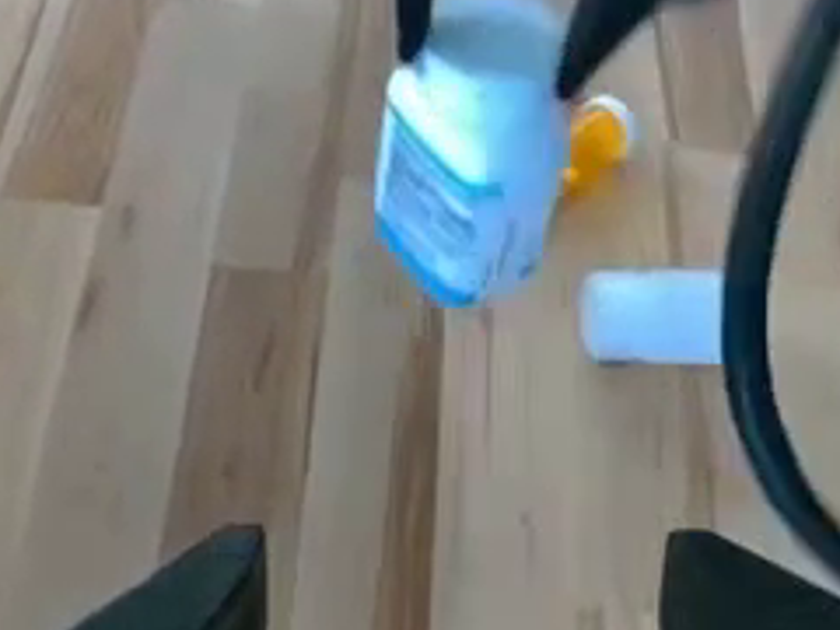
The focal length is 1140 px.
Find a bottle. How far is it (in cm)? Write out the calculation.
Position in the image: (470, 162)
Opposite edges: (384, 136), (565, 158)
Apparent size = sqrt((565 - 384)^2 + (158 - 136)^2) = 182 px
Physical size ≈ 5.2 cm
Distance = focal length * physical size / apparent size = 1140 * 5.2 / 182 = 32.6 cm
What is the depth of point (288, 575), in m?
0.363
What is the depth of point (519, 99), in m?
0.305
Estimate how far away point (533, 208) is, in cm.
33.8
